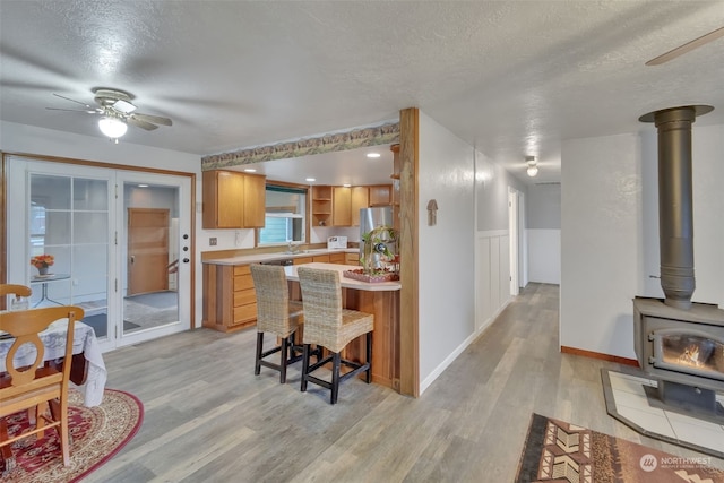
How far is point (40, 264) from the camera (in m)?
3.31
